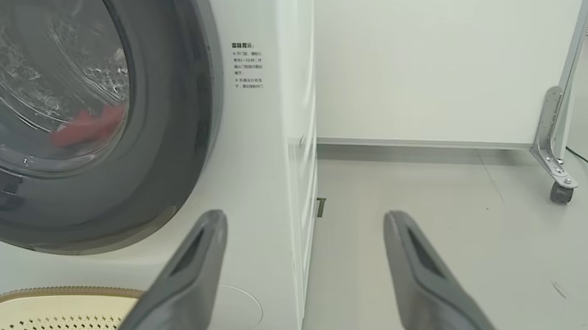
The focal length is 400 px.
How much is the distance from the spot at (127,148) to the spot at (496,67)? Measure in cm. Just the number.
82.8
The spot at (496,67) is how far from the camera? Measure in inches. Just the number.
36.3
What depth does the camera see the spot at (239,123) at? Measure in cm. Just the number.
41.6
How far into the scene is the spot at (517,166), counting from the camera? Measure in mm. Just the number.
1036
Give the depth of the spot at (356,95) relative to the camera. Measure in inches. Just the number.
38.6
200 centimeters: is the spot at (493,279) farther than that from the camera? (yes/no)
No.
